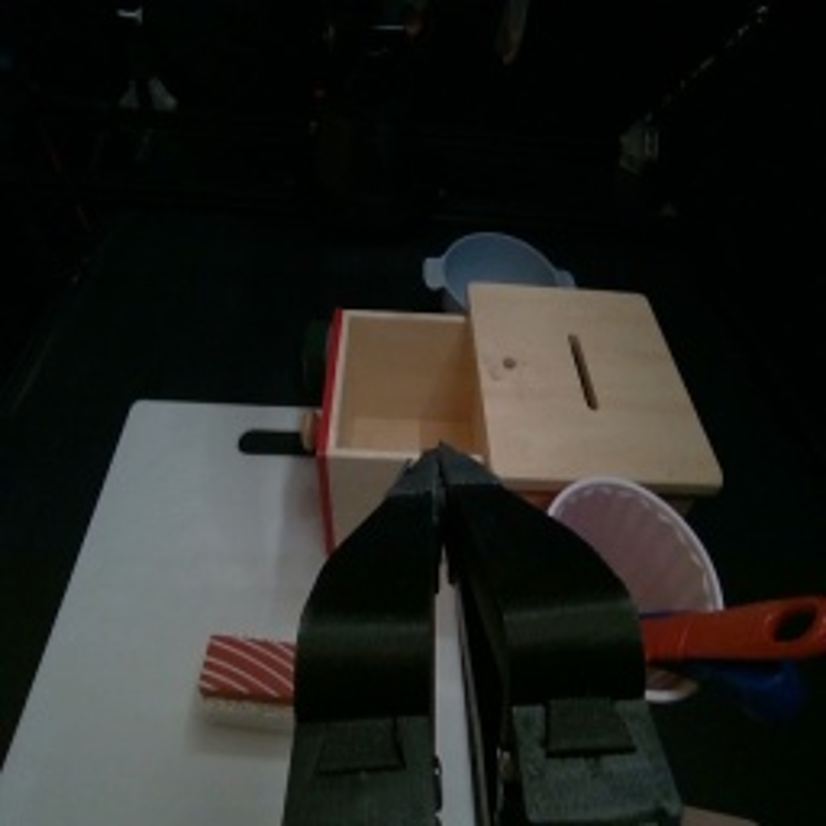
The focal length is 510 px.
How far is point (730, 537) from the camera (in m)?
0.453
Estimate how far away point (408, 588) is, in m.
0.080
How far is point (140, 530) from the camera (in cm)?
40.9
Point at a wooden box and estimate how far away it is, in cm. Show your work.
Position in the image: (550, 388)
Opposite edges: (320, 427), (682, 384)
Span in pixels = √((682 - 320)² + (427 - 384)²) = 365 px
Physical span ≈ 27.8 cm
Distance from the camera = focal length · physical span / span in pixels = 510 · 27.8 / 365 = 38.8 cm
